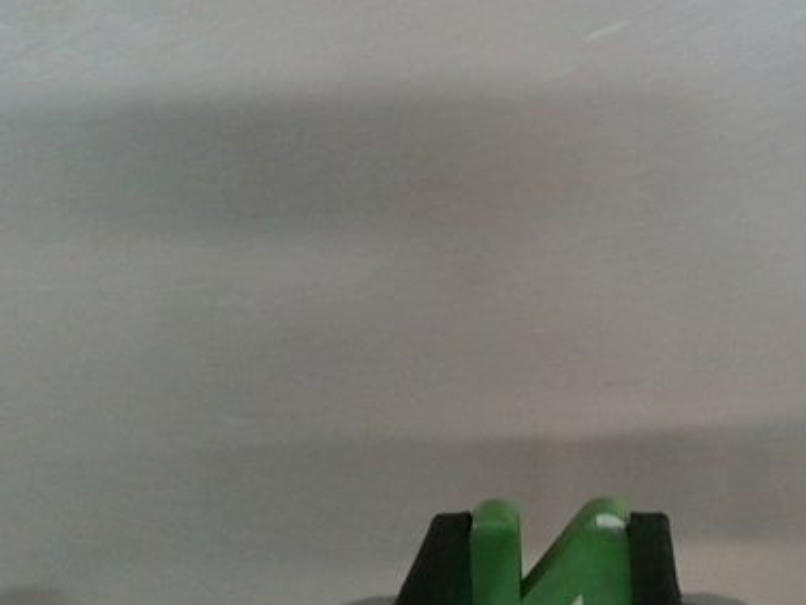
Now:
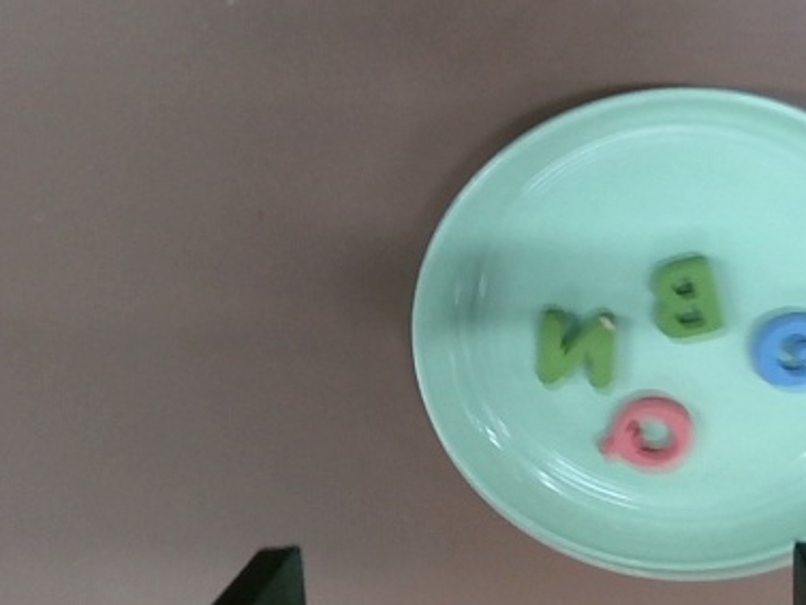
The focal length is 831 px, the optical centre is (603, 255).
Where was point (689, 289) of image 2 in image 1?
out of view
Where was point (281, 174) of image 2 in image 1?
[673, 313]
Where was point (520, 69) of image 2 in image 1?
out of view
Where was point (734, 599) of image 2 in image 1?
out of view
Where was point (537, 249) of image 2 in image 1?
out of view
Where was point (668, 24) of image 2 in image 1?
out of view
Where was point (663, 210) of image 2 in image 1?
out of view
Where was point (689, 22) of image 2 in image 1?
out of view
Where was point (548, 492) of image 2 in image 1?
out of view
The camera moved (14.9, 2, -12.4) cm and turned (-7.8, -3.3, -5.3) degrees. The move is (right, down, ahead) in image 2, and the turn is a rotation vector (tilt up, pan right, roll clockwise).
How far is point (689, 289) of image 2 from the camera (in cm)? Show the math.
In image 1: out of view, so can't triangulate
Depth by eye ≈ 31.3 cm
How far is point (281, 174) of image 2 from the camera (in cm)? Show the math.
In image 1: (673, 313)
Lens distortion: small
With the camera's turn undone = (673, 313) rotated by (7.8, 3.3, 5.3) degrees = (721, 208)
Parallax in x = 721 - 281 = 440 px
Pixels from centre = 721 - 603 = 118 px
Depth = (focal length · move right - pixels from centre · move ahead) / parallax = (831 · 14.9 - 118 · (-12.4)) / 440 = (12381.9 - (-1463.2)) / 440 = 13845.1 / 440 = 31.5 cm
